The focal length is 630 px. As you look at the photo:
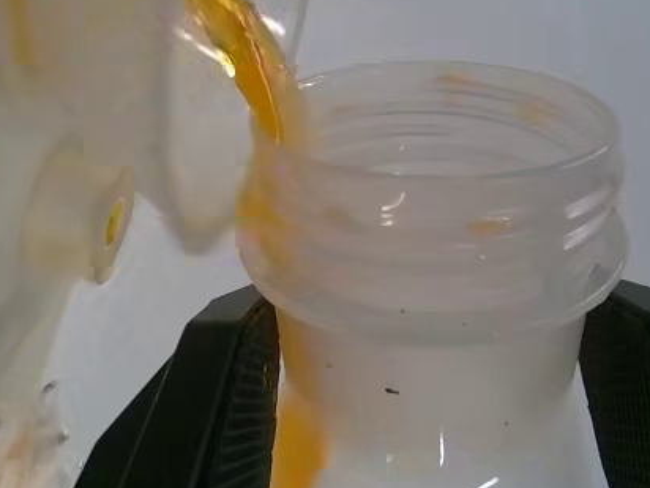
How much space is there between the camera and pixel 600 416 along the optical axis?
7.9 cm

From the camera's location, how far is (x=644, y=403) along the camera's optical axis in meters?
0.071

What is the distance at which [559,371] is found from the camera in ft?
0.288

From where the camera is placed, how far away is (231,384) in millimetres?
69

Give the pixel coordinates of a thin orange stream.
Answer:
[237, 40]

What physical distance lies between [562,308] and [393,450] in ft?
0.110

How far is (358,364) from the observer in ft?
0.270

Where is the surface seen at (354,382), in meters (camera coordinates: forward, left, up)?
(0.085, -0.004, -0.019)

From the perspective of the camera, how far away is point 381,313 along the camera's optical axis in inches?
3.06

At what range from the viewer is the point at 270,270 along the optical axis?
8.6 cm

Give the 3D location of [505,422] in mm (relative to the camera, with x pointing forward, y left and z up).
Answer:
(94, -28, -27)

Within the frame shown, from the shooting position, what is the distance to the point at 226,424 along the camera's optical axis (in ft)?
0.215
